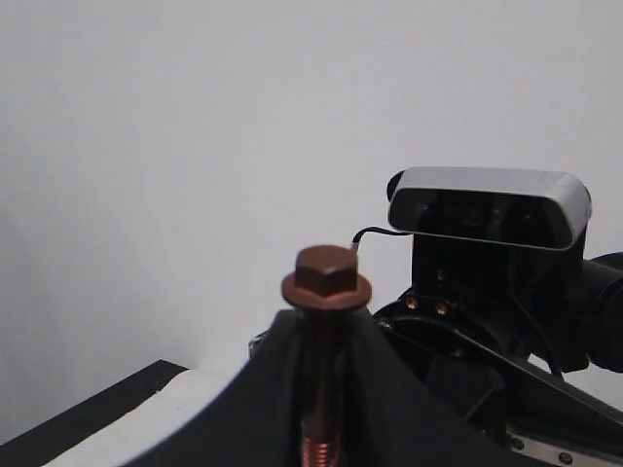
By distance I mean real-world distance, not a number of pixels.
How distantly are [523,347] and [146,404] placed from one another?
645 mm

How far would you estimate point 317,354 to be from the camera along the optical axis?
0.101 metres

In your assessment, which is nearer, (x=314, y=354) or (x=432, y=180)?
(x=314, y=354)

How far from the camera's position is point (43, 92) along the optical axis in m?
0.841

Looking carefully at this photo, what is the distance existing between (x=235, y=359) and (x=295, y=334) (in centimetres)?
74.7

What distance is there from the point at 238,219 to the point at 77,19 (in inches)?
16.46

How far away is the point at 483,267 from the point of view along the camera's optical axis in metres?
0.216

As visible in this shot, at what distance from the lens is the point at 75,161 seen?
84.4cm

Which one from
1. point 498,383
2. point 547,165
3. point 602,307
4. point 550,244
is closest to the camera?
point 498,383

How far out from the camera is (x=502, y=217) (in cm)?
18.9

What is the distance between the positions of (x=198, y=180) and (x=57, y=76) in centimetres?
31.4

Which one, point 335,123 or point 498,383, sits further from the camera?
point 335,123

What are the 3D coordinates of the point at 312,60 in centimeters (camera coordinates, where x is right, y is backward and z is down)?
(0.1, -65.5, -20.7)

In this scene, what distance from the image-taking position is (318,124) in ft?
2.196

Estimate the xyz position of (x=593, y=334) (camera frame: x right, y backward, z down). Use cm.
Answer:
(15.1, -26.0, 6.5)

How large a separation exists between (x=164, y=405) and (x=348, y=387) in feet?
2.368

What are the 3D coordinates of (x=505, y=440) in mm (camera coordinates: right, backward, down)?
(68, -170, 80)

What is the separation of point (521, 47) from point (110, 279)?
74.5cm

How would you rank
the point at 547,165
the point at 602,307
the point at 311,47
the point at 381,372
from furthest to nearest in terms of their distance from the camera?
the point at 311,47
the point at 547,165
the point at 602,307
the point at 381,372

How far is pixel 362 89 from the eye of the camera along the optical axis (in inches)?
25.08

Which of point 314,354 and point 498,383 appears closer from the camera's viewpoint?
point 314,354

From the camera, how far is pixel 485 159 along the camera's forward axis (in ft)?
1.965

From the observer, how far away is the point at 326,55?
64.6cm
